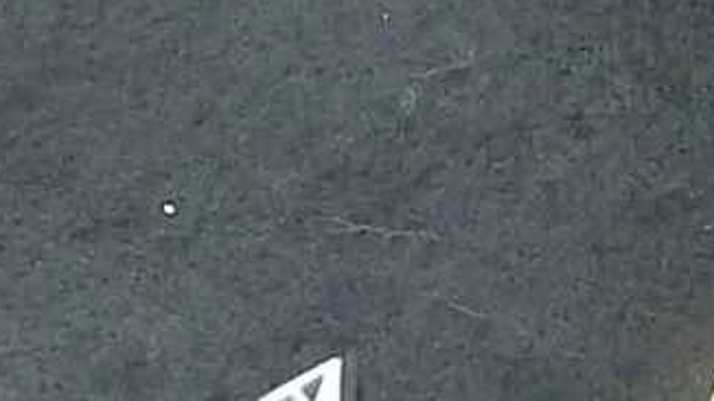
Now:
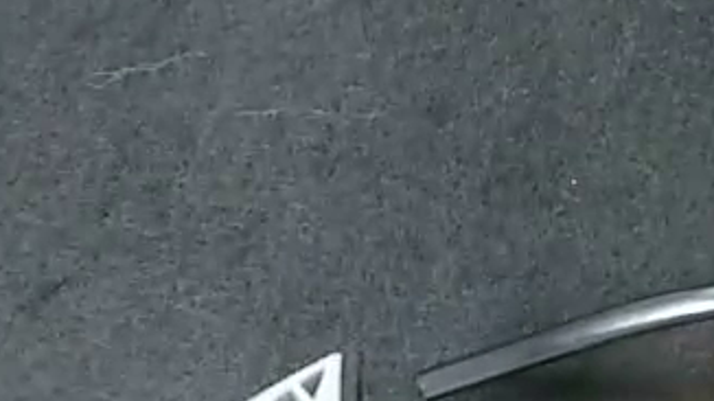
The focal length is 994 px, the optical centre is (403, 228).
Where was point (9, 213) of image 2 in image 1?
[208, 313]
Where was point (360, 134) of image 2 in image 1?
[554, 365]
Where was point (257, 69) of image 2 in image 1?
[479, 269]
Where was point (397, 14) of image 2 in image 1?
[621, 270]
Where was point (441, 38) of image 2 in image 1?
[654, 307]
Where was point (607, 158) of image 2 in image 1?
out of view
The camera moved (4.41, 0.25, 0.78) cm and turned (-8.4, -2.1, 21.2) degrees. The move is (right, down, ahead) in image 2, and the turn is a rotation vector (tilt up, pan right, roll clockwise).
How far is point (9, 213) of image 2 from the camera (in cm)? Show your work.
Match in image 1: (208, 313)
Lens distortion: small
Corrected for the turn = (208, 313) rotated by (8.4, 2.1, -21.2) degrees = (263, 228)
Shift in x = 263 - 9 = 254 px
Pixels from centre = 263 - 403 = -140 px
Depth = (focal length * move right - pixels from centre * move ahead) / shift = (994 * 4.41 - (-140) * 0.78) / 254 = (4383.54 - (-109.2)) / 254 = 4492.74 / 254 = 17.7 cm
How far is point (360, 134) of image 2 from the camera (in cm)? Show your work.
Match in image 1: (554, 365)
Lens distortion: small
Corrected for the turn = (554, 365) rotated by (8.4, 2.1, -21.2) degrees = (603, 152)
Shift in x = 603 - 360 = 243 px
Pixels from centre = 603 - 403 = 200 px
Depth = (focal length * move right - pixels from centre * move ahead) / shift = (994 * 4.41 - 200 * 0.78) / 243 = (4383.54 - 156) / 243 = 4227.54 / 243 = 17.4 cm
